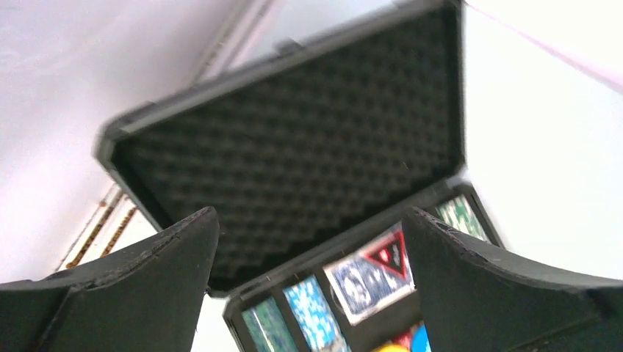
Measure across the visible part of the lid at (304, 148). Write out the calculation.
Actual size ≈ 33.0 cm
Endpoints: (147, 216), (461, 82)
Size in pixels = √((461 − 147)² + (216 − 82)²) = 341 px
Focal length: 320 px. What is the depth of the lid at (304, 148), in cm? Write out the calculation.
Depth = focal length × actual size / size in pixels = 320 × 33.0 / 341 = 31.0 cm
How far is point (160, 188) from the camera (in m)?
0.278
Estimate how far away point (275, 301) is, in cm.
34.6
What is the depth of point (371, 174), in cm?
35.8
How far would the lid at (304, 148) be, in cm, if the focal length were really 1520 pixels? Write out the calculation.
Depth = focal length × actual size / size in pixels = 1520 × 33.0 / 341 = 147.1 cm
